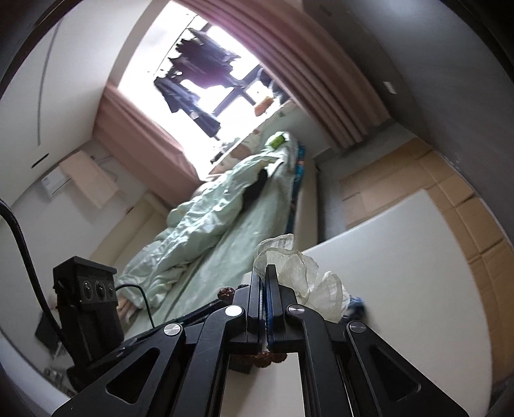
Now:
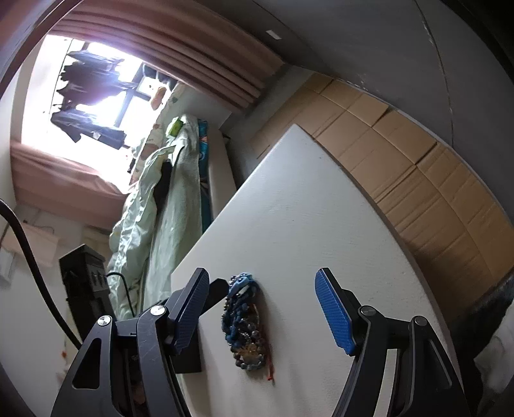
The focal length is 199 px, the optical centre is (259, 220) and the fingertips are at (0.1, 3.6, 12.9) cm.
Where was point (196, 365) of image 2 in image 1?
[247, 367]
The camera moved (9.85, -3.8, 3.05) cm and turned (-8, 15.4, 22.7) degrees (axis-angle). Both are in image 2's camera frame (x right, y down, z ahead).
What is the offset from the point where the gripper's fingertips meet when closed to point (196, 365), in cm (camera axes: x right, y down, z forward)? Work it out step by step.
In image 1: (247, 367)
Lens distortion: too large to triangulate
Estimated depth: about 24.9 cm
Right of the camera: about -10.3 cm
Down from the camera: about 23.7 cm
From the fingertips = (right, down, depth) - fingertips = (-10.3, 23.7, 24.9) - (0.1, 3.6, 12.9) = (-10.4, 20.1, 12.0) cm
Between the fingers? no
